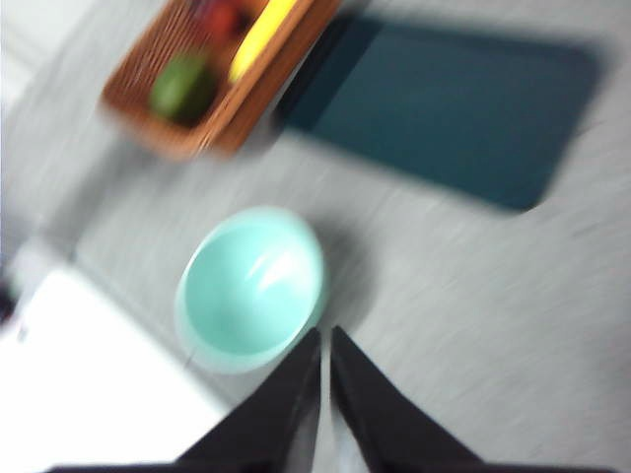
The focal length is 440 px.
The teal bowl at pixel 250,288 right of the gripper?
no
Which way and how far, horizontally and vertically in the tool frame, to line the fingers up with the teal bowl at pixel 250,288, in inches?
left by 2.5 inches, then down by 4.4 inches
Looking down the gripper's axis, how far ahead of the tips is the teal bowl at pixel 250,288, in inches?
9.5 inches
